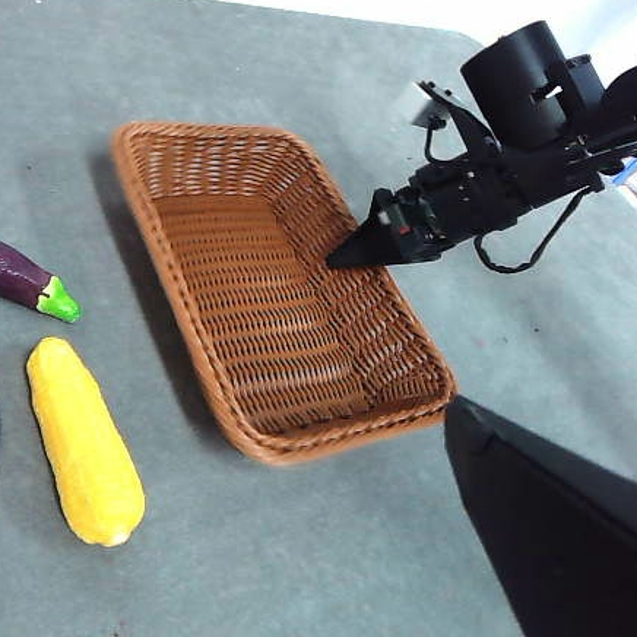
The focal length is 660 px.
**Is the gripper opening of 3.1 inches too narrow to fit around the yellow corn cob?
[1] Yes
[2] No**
2

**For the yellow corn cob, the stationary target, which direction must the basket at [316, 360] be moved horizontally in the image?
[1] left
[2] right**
1

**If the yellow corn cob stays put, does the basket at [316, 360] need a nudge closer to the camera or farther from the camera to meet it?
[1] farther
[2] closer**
2

